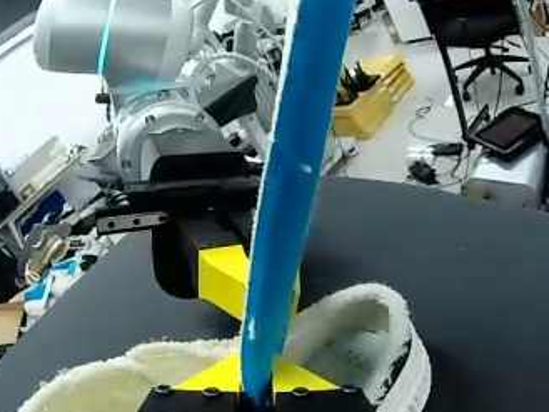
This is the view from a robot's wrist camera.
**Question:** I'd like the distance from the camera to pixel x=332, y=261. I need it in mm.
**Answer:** Pixel x=332, y=261 sits about 279 millimetres away.

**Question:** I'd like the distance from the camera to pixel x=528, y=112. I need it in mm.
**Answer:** Pixel x=528, y=112 sits about 943 millimetres away.

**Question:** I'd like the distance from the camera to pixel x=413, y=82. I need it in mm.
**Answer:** Pixel x=413, y=82 sits about 2617 millimetres away.

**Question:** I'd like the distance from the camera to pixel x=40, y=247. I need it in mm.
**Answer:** Pixel x=40, y=247 sits about 1172 millimetres away.

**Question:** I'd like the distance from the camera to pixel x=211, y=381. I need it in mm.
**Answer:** Pixel x=211, y=381 sits about 92 millimetres away.

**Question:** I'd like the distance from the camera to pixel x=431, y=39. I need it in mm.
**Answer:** Pixel x=431, y=39 sits about 3365 millimetres away.

